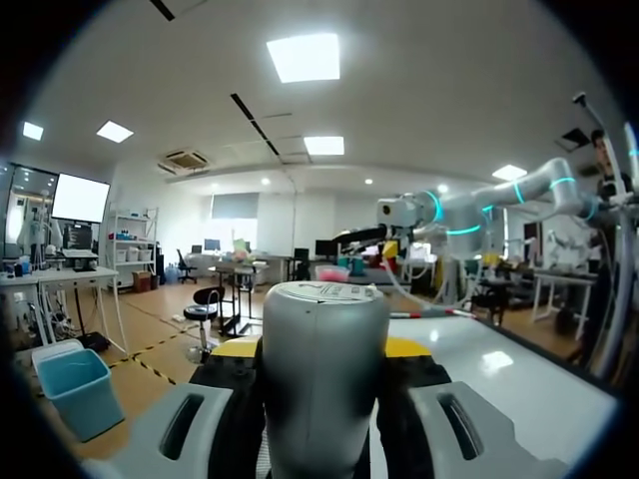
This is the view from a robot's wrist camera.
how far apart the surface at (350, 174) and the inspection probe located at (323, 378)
~4.34 m

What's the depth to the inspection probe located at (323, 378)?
That's 0.07 m.

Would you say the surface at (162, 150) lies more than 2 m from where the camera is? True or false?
True.

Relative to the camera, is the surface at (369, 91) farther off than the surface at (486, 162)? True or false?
False.

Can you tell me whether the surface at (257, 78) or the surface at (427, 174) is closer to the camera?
I'd say the surface at (257, 78).

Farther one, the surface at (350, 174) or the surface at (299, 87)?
The surface at (350, 174) is further away.

